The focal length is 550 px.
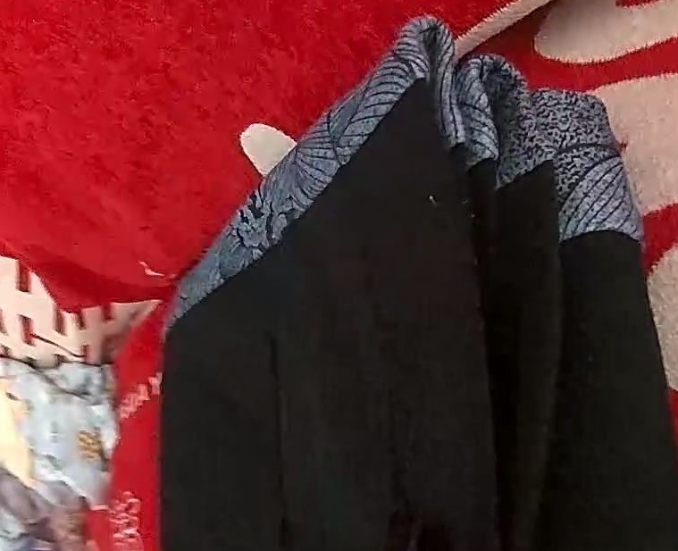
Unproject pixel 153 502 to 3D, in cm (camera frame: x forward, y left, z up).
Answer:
(60.6, 23.9, -26.0)

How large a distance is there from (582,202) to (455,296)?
0.049 meters

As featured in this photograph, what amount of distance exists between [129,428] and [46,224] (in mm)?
377

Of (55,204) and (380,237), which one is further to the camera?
(55,204)

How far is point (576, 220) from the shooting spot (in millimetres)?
142

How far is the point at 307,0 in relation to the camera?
22.0 cm

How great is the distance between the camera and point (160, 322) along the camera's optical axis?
0.641 metres

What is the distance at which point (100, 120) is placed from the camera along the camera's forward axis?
314 millimetres

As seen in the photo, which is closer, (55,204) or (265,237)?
(265,237)

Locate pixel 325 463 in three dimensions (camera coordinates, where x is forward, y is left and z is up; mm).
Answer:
(162, 5, -57)

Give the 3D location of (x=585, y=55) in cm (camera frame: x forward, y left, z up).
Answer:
(19.2, -9.1, 9.3)

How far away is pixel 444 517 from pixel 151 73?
0.875 ft

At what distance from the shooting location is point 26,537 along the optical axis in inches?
35.64

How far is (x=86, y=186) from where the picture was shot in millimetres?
375

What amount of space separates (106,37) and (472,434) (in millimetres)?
270

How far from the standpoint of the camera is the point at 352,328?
16.2 centimetres

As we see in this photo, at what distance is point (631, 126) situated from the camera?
16.7 cm

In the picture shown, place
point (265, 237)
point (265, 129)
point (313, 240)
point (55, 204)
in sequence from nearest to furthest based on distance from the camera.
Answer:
point (313, 240) < point (265, 237) < point (265, 129) < point (55, 204)

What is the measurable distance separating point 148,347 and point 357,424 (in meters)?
0.586

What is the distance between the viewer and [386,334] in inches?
5.82

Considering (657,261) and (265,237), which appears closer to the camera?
(657,261)

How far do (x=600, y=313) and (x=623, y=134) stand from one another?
78mm

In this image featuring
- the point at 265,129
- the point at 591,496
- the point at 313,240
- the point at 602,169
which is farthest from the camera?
the point at 265,129
